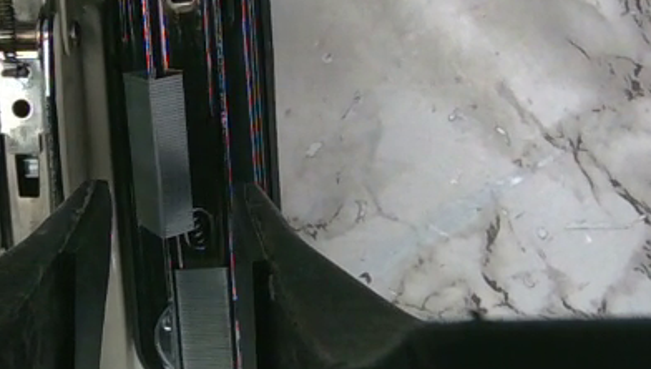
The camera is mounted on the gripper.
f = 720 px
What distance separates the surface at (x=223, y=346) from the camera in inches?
6.5 inches

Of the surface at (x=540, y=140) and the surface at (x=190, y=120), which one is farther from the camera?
the surface at (x=540, y=140)

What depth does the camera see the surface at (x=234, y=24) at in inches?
5.6 inches

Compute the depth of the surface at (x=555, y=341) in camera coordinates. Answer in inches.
1.4 inches

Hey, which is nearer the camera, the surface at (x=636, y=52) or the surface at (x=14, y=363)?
the surface at (x=14, y=363)

